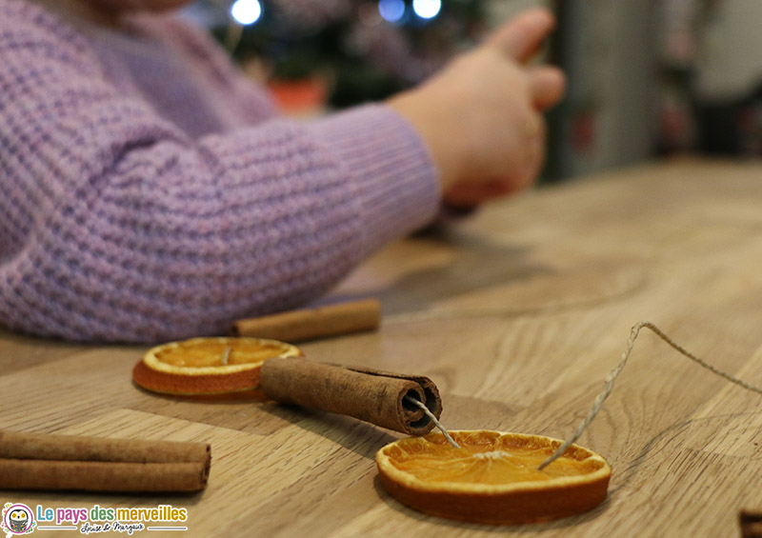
1. How much distance separates the camera from the surface at <430, 422>, in cm? No need to be exact. Tell me briefly.
That's 36 cm.
2. Compute the depth of the cinnamon stick at <353, 392> in camera coordinates. (Unit: cm) No need to be exact. Tell me briefly.
The camera is 37 cm from the cinnamon stick at <353, 392>.
3. What's the distance between the dried orange slice at <491, 476> and the cinnamon stick at <353, 392>, in cm? No need to be exact. Tell me briefly.
roughly 6 cm
